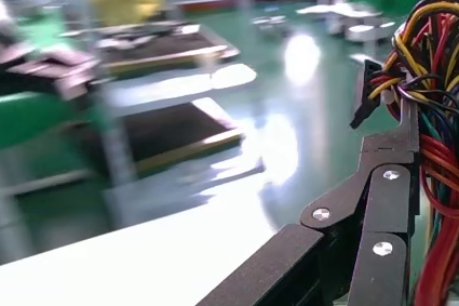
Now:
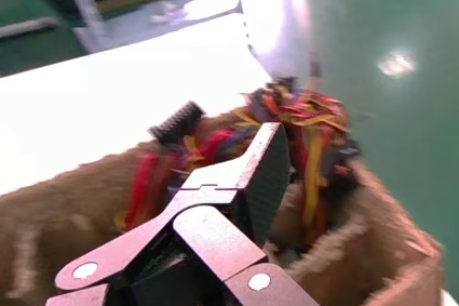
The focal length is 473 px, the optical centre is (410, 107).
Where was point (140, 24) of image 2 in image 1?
[169, 185]
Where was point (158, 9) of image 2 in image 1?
[187, 169]
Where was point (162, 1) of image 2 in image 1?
[191, 161]
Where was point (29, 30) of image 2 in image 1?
[62, 183]
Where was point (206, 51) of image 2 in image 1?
[232, 222]
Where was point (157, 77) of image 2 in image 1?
[182, 251]
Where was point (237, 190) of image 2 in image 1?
on the gripper
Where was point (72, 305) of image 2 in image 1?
on the gripper
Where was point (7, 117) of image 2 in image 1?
[32, 297]
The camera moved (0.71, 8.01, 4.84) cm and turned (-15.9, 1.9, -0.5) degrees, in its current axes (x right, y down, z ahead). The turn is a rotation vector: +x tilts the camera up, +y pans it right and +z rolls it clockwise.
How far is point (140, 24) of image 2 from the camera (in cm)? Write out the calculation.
Same point in image 1: (169, 185)
Lens distortion: small
Corrected for the turn = (169, 185) rotated by (15.9, -1.9, 0.5) degrees = (150, 51)
Shift in y = 51 − 24 = 27 px
Pixels from centre = 51 − 107 = -56 px
Depth = (focal length × move down − pixels from centre × move ahead) / shift = (473 × 8.01 − (-56) × 4.84) / 27 = (3788.73 − (-271.04)) / 27 = 4059.77 / 27 = 150.4 cm
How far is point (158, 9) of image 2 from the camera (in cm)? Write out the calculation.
Same point in image 1: (187, 169)
Lens distortion: small
Corrected for the turn = (187, 169) rotated by (15.9, -1.9, 0.5) degrees = (167, 35)
Shift in y = 35 − 9 = 26 px
Pixels from centre = 35 − 107 = -72 px
Depth = (focal length × move down − pixels from centre × move ahead) / shift = (473 × 8.01 − (-72) × 4.84) / 26 = (3788.73 − (-348.48)) / 26 = 4137.21 / 26 = 159.1 cm
